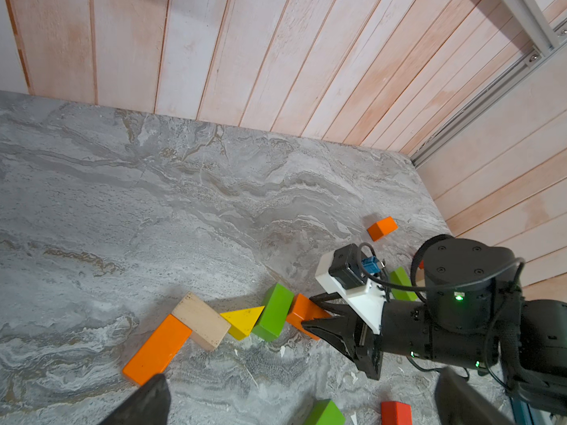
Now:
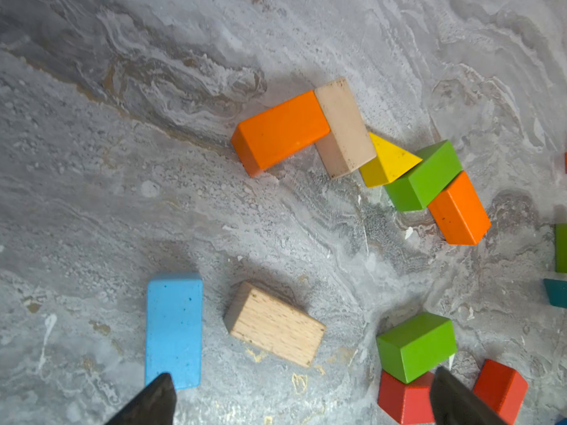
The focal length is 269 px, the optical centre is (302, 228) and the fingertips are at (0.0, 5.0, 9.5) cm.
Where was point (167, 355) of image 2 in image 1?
out of view
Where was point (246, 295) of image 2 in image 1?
out of view
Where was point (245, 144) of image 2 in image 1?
[131, 378]
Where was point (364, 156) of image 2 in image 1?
[222, 331]
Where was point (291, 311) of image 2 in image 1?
out of view
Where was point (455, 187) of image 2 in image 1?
[296, 306]
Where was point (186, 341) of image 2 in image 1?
out of view
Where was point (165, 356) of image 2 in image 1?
out of view
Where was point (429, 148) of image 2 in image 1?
[268, 291]
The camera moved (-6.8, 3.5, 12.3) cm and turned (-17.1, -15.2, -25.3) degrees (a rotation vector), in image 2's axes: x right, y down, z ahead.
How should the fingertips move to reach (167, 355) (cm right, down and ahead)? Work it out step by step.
In image 1: out of view, so can't triangulate
Estimated depth ≈ 14.5 cm
Right of the camera ≈ -7.3 cm
Down from the camera ≈ 6.4 cm
From the fingertips = (right, down, depth) − fingertips = (-7.3, 6.4, 14.5) − (0.0, 5.0, 9.5) = (-7.3, 1.4, 5.0) cm
Would closing now pinch that exact spot? no
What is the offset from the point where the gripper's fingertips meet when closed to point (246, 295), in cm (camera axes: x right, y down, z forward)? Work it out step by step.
In image 1: out of view, so can't triangulate
Estimated depth ≈ 16.6 cm
Right of the camera ≈ -3.5 cm
Down from the camera ≈ 3.9 cm
From the fingertips = (right, down, depth) − fingertips = (-3.5, 3.9, 16.6) − (0.0, 5.0, 9.5) = (-3.5, -1.1, 7.1) cm
Would closing now pinch that exact spot? no
